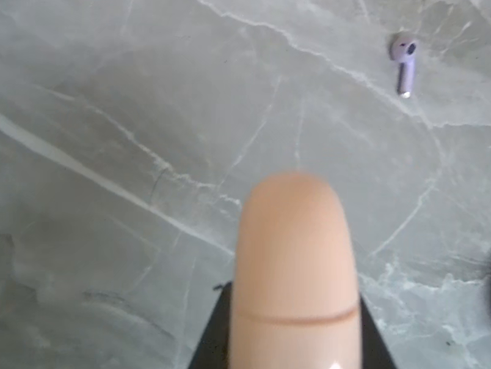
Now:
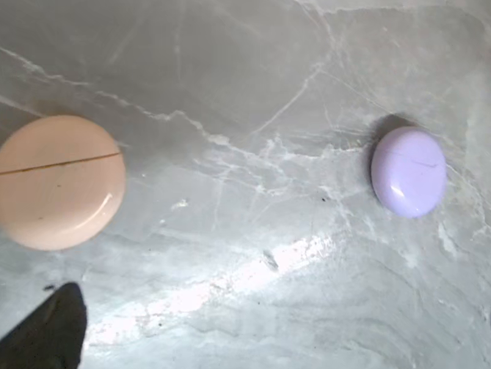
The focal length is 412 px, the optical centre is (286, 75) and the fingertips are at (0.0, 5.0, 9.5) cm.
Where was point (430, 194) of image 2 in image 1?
out of view
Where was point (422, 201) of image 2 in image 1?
out of view
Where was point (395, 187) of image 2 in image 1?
out of view
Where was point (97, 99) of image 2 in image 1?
[220, 203]
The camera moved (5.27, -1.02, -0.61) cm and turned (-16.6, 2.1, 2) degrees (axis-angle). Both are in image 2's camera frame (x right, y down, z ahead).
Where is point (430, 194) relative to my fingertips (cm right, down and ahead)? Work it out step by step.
In image 1: out of view, so can't triangulate
Depth by eye ~ 24.4 cm
Right of the camera ~ 8.5 cm
Down from the camera ~ 6.6 cm
Offset = (right, down, depth) - fingertips = (8.5, 6.6, 24.4) - (0.0, 5.0, 9.5) = (8.5, 1.6, 14.9) cm
Would closing now pinch that exact spot? no
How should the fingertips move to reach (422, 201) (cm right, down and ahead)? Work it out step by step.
In image 1: out of view, so can't triangulate
Depth by eye ~ 24.1 cm
Right of the camera ~ 8.0 cm
Down from the camera ~ 6.9 cm
Offset = (right, down, depth) - fingertips = (8.0, 6.9, 24.1) - (0.0, 5.0, 9.5) = (8.0, 1.9, 14.6) cm
Would closing now pinch that exact spot? no
